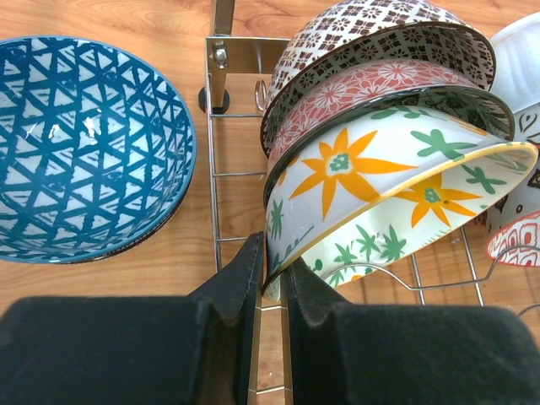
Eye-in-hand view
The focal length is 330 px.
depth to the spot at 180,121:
17.2cm
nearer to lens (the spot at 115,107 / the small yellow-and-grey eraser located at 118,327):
can't see any small yellow-and-grey eraser
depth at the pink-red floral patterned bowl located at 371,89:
11.3cm
